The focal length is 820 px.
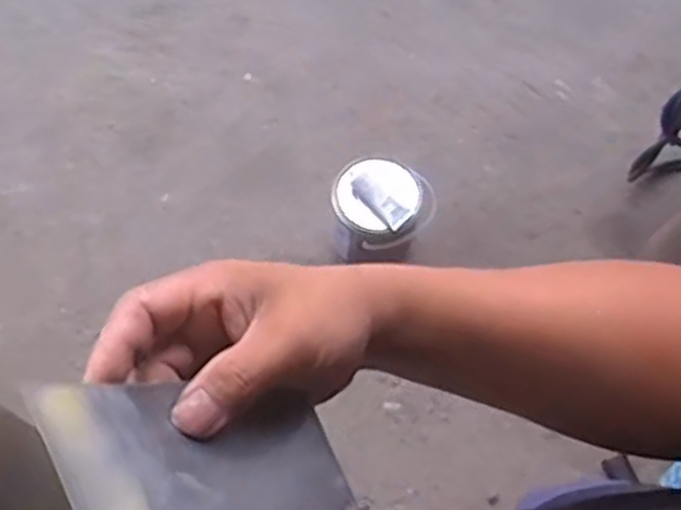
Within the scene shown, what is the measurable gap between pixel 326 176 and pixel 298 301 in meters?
1.420

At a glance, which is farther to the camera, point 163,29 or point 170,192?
point 163,29

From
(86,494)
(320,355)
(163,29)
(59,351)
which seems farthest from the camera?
(163,29)

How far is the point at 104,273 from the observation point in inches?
62.12

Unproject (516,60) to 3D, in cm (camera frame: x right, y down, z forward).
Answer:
(39.2, -43.7, 186.7)

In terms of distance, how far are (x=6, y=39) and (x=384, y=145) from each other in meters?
0.910

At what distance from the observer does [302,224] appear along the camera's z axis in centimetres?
164.0

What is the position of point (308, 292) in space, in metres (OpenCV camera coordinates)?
(-0.014, 0.016, 0.356)

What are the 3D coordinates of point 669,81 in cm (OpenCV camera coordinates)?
(73.2, -38.8, 187.9)

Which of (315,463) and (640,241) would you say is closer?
(315,463)

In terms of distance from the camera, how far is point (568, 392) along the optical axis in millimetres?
417

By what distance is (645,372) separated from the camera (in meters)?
0.405

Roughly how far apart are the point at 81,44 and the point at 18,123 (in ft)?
0.824

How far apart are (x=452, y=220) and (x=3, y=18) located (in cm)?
114.1

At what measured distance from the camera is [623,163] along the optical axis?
175.4 cm

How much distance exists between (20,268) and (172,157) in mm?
366

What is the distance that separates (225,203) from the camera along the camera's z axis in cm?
162.8

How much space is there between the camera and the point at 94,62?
1825 mm

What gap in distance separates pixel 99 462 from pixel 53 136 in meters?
1.582

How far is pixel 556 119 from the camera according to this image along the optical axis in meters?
1.799

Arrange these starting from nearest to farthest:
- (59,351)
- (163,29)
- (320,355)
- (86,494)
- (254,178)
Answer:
(86,494) < (320,355) < (59,351) < (254,178) < (163,29)

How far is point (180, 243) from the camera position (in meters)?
1.614

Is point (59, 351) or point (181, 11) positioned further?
point (181, 11)
